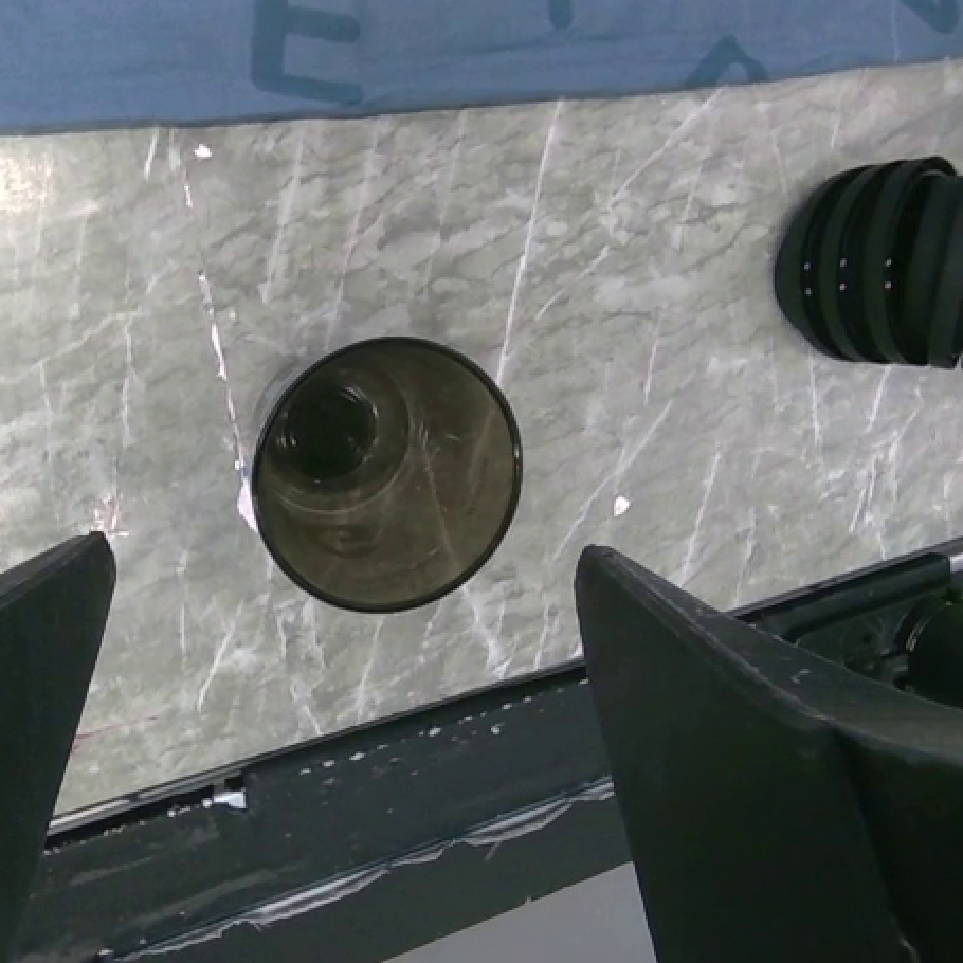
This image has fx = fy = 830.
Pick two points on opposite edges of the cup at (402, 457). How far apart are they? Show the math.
Physical size ~ 8.8 cm
Opposite edges: (286, 574), (485, 375)
Size in the image = sqrt((485 - 286)**2 + (574 - 375)**2) = 281 px
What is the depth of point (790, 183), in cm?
38.7
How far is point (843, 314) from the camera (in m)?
0.36
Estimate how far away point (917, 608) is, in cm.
45.8
